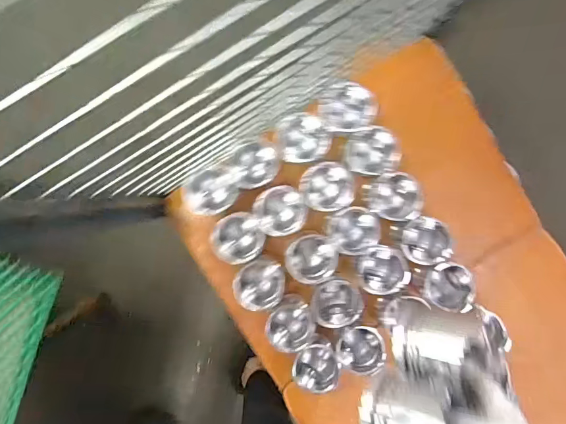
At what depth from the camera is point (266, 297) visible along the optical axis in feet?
2.448

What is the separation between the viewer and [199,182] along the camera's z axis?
71.6cm

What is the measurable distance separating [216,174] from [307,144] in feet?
0.603

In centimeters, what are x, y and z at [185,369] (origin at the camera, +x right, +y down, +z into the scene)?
(-27.5, 44.1, 109.3)

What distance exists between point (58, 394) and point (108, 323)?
8.40 inches

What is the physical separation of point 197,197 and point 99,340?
64.8 cm

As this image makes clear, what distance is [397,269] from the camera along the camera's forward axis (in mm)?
761

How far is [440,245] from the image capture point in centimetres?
75.6

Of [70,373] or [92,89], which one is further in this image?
[70,373]

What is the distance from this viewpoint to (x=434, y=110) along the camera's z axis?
82.1cm

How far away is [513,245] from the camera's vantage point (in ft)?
2.479

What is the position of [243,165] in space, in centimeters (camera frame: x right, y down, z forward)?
(-7.3, -8.7, 72.9)

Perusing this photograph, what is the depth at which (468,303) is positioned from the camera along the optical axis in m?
0.707

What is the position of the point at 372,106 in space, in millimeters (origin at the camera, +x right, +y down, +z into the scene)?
(162, -191, 706)

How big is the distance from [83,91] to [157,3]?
1.874ft

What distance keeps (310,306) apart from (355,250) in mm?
136

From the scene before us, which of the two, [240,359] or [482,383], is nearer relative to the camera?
[482,383]

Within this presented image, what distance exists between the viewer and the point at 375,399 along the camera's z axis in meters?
0.401

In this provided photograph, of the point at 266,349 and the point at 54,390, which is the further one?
the point at 54,390

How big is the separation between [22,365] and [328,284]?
19.03 inches

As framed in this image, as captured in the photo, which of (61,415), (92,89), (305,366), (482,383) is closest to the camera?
(482,383)

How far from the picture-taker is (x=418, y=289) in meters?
0.763

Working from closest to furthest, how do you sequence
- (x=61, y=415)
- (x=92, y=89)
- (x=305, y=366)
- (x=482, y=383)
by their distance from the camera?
(x=482, y=383) → (x=92, y=89) → (x=305, y=366) → (x=61, y=415)
